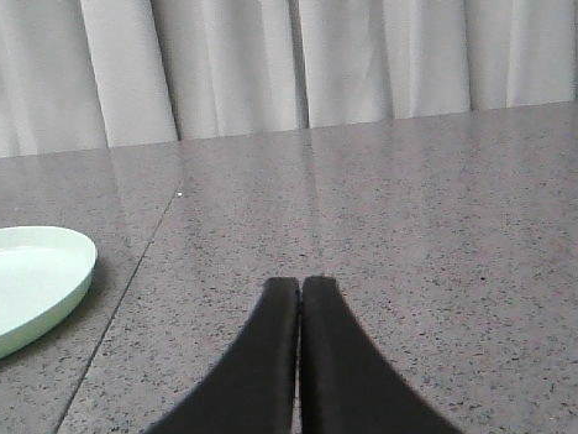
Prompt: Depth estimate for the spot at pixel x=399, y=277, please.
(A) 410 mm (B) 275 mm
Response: A

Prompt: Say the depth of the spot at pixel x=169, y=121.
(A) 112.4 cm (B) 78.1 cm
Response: B

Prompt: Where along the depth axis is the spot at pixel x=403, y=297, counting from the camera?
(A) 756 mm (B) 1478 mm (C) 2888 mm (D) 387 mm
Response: D

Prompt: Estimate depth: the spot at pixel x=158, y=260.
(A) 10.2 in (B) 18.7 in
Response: B

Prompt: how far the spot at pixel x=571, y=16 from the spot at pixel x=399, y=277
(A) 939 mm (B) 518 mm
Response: B

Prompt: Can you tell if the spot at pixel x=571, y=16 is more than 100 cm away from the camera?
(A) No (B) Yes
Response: A

